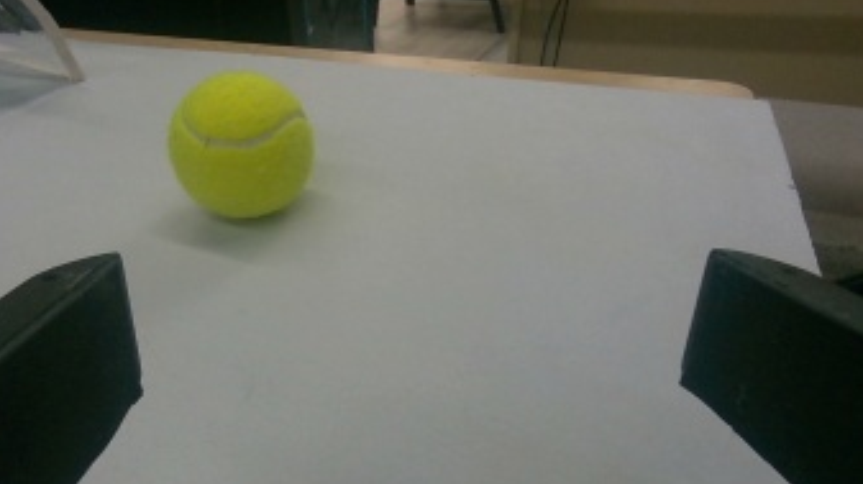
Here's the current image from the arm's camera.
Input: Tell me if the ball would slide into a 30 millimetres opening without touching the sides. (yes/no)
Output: no
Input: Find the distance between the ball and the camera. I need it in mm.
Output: 231 millimetres
